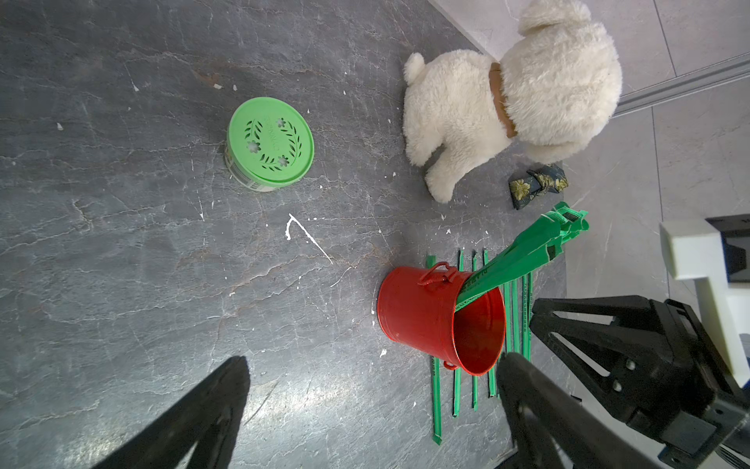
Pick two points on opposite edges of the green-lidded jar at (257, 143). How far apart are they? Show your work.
True size ≈ 6.8 cm
Edge pixels: (226, 140), (314, 149)
Apparent size = √((314 − 226)² + (149 − 140)²) = 88 px
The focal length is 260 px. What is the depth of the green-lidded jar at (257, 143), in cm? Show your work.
Distance = focal length × true size ÷ apparent size = 260 × 6.8 ÷ 88 = 20.1 cm
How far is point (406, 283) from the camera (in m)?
0.299
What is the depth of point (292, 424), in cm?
25.5
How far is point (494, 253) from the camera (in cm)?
49.3
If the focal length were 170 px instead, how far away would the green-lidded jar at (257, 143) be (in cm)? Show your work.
Distance = focal length × true size ÷ apparent size = 170 × 6.8 ÷ 88 = 13.1 cm
